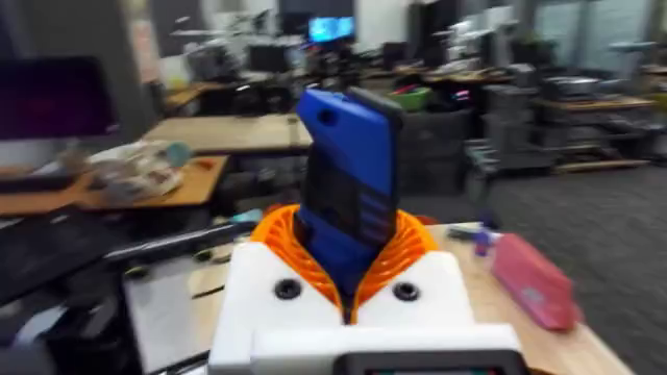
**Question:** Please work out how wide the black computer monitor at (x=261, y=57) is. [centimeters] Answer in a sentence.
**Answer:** The black computer monitor at (x=261, y=57) is roughly 29.1 centimeters across.

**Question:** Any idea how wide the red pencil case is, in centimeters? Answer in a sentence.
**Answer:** Measured across, the red pencil case comes to 10.6 centimeters.

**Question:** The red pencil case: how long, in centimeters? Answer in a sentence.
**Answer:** Based on the photo, the length of the red pencil case is estimated at 21.7 centimeters.

